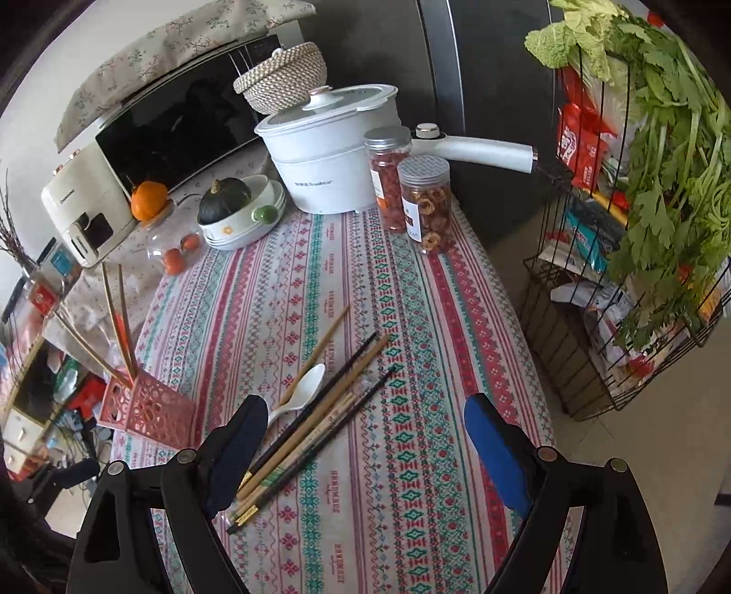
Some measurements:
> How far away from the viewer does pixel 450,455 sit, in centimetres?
21.7 centimetres
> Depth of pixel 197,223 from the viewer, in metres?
0.457 metres
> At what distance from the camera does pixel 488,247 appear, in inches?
28.8 inches
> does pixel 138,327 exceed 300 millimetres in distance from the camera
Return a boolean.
True
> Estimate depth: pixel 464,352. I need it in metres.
0.269 metres
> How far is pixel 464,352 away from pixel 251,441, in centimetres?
22.6 centimetres
